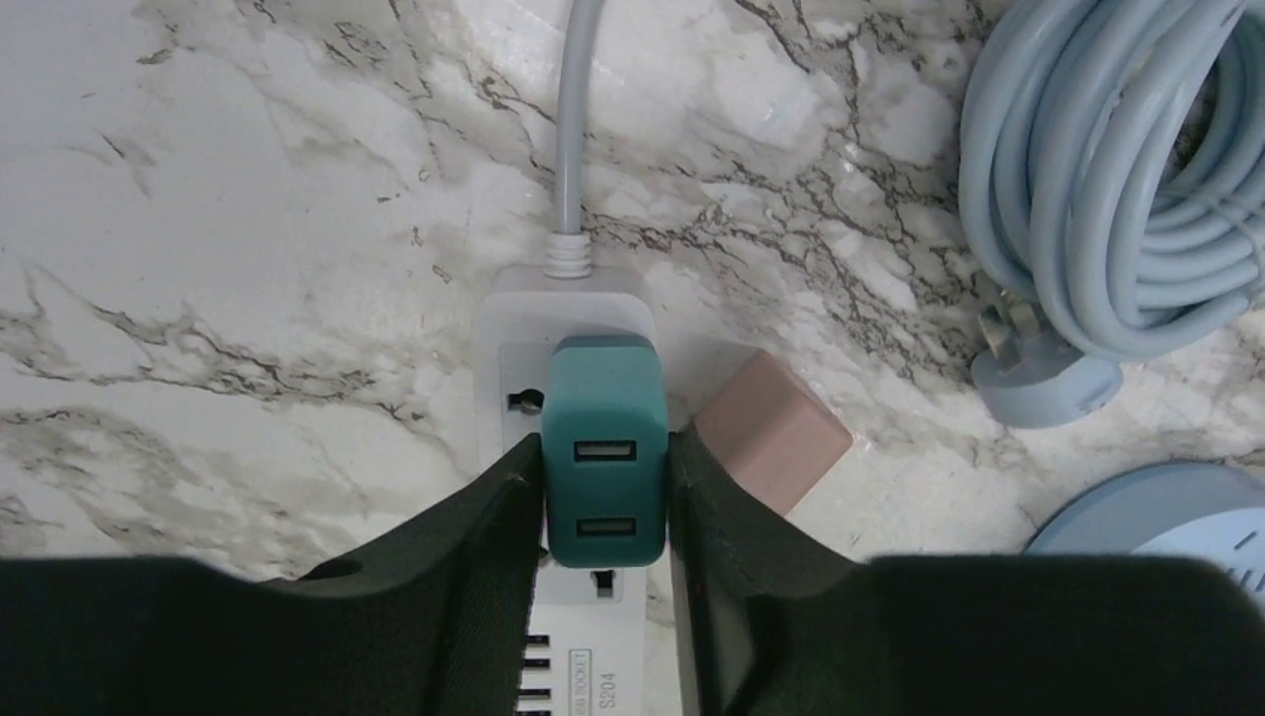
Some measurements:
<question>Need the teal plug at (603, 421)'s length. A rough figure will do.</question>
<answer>Maybe 5 cm.</answer>
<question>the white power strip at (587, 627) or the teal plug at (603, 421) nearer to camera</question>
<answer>The nearer one is the teal plug.</answer>
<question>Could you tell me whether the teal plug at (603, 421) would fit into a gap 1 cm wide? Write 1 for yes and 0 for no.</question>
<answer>0</answer>
